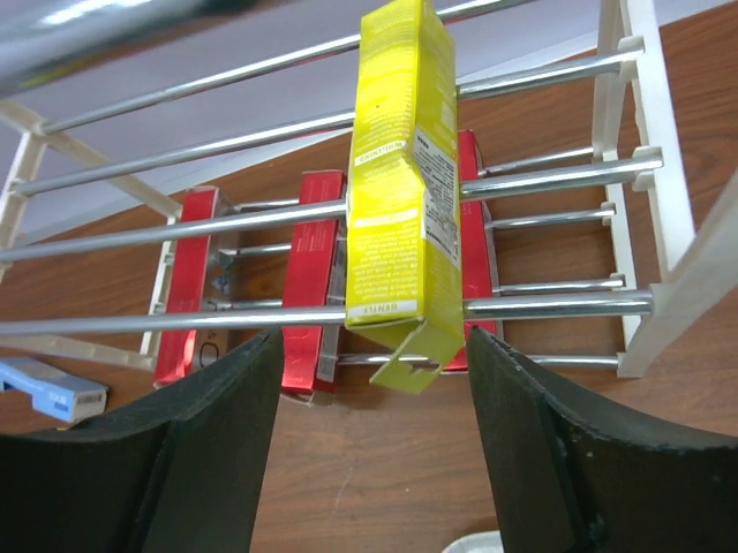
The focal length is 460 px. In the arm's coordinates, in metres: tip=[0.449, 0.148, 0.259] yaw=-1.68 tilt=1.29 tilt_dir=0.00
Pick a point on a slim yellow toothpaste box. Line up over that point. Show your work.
Slim yellow toothpaste box: pixel (404, 285)
Spot straight below the gripper: (397, 353)
Error right in the image ≈ 0.009 m
Error up in the image ≈ 0.020 m
Image right, in the arm's axes = (cos(yaw), sin(yaw)) = (cos(-1.68), sin(-1.68)) = (-0.109, -0.994)
Image up, in the arm's axes = (-sin(yaw), cos(yaw)) = (0.994, -0.109)
Move = error right * image right + error up * image up = 0.009 * (-0.109, -0.994) + 0.020 * (0.994, -0.109) = (0.019, -0.011) m
Target = tip + move = (0.449, 0.148) + (0.019, -0.011) = (0.468, 0.137) m
Length of the move = sqrt(0.019^2 + (-0.011)^2) = 0.022 m
Already lined up (within 0.02 m)? 0.022 >= 0.02, so no
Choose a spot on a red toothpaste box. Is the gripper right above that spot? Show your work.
Red toothpaste box: pixel (316, 265)
Spot straight below the gripper: (397, 353)
Error right in the image ≈ -0.116 m
Error up in the image ≈ 0.113 m
Image right, in the arm's axes = (cos(yaw), sin(yaw)) = (cos(-1.68), sin(-1.68)) = (-0.109, -0.994)
Image up, in the arm's axes = (-sin(yaw), cos(yaw)) = (0.994, -0.109)
Move = error right * image right + error up * image up = -0.116 * (-0.109, -0.994) + 0.113 * (0.994, -0.109) = (0.125, 0.103) m
Target = tip + move = (0.449, 0.148) + (0.125, 0.103) = (0.574, 0.251) m
Length of the move = sqrt(0.125^2 + 0.103^2) = 0.162 m
Lined up (within 0.02 m)? 0.162 >= 0.02, so no
